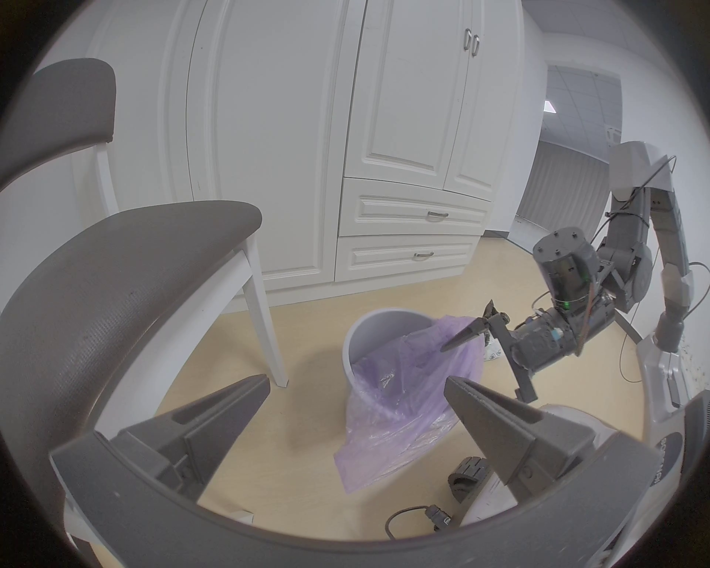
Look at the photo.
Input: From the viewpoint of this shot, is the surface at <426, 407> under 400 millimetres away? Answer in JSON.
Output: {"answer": true}
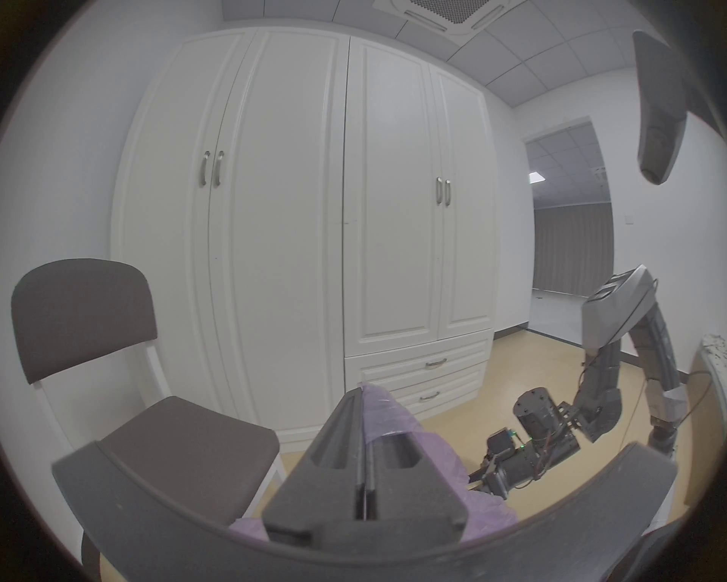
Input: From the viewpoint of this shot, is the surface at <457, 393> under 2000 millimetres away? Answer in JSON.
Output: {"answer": true}
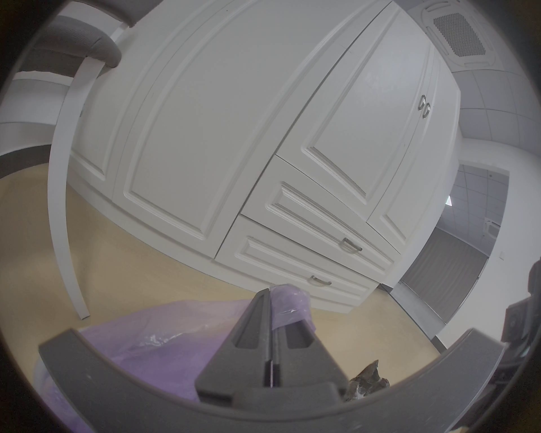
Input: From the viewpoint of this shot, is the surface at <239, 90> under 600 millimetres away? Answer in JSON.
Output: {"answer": true}
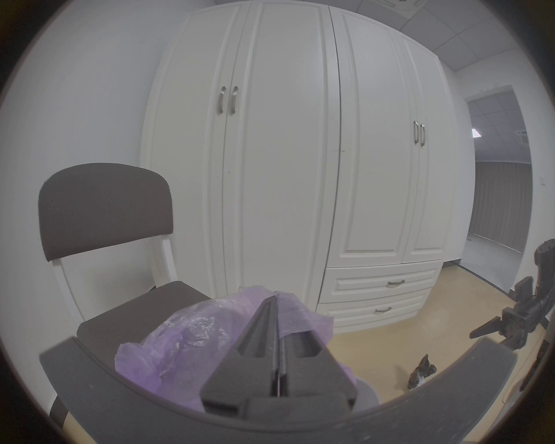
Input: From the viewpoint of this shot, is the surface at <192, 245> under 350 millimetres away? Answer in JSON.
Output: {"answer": false}
